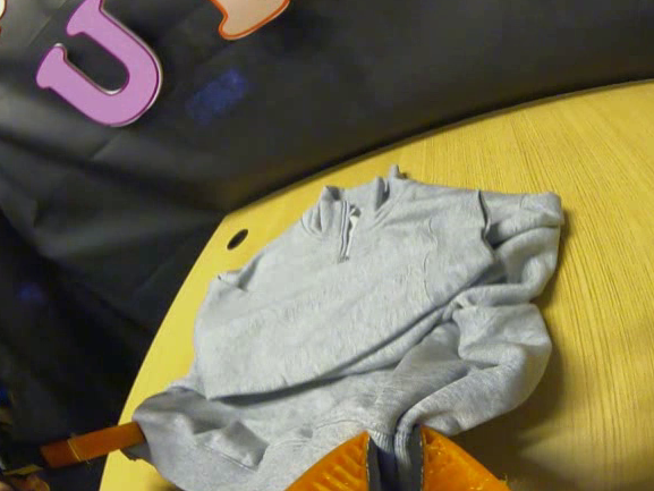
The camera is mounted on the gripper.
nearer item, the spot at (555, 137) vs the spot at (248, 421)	the spot at (248, 421)
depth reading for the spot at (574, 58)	37 cm
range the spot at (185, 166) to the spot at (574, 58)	72 cm
